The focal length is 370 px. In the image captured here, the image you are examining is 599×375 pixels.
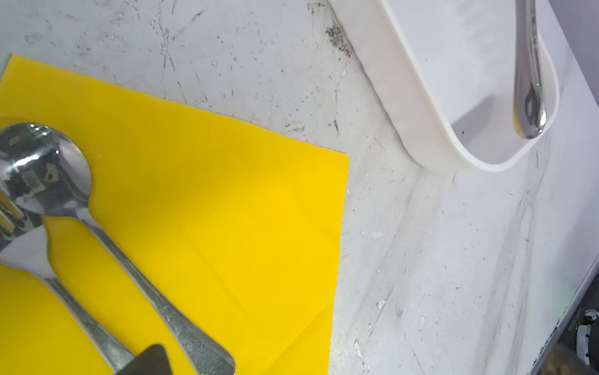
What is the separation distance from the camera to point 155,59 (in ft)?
0.794

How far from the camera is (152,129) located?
0.235 meters

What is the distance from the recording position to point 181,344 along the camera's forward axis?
22.4 centimetres

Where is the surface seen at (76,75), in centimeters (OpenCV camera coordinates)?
(-12.0, -5.9, 22.5)

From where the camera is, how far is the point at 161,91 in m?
0.241

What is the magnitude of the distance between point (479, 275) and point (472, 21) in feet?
0.760

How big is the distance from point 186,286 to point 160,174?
0.202 ft

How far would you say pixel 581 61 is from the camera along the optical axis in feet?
1.588

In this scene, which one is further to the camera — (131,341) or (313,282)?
(313,282)

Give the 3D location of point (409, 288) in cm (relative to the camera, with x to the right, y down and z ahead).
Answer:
(8.7, 7.2, 28.6)

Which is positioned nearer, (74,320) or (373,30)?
(74,320)

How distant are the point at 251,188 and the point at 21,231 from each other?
0.113 metres

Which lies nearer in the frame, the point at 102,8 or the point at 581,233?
the point at 102,8

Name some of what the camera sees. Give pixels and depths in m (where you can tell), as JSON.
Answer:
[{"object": "fork", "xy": [20, 243], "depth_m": 0.207}, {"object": "knife", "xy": [527, 31]}, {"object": "spoon", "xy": [39, 168], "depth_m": 0.201}]

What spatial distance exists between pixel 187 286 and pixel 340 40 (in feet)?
0.661

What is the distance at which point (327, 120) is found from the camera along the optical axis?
0.919 ft

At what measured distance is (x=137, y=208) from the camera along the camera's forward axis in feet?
0.744

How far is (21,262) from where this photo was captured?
20.6cm
